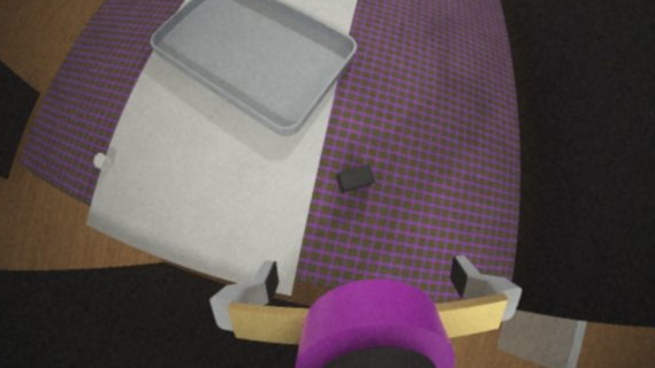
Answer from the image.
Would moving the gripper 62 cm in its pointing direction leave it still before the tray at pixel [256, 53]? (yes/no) no
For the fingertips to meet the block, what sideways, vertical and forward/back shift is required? left by 0.2 cm; up by 1.0 cm; forward by 18.3 cm
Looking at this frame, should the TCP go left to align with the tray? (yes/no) yes
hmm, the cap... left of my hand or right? left
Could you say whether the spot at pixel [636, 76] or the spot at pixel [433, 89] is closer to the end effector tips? the spot at pixel [433, 89]
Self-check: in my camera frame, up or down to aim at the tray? up
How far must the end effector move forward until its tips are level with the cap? 13.5 cm
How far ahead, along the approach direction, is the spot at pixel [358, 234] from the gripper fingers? 17.8 cm
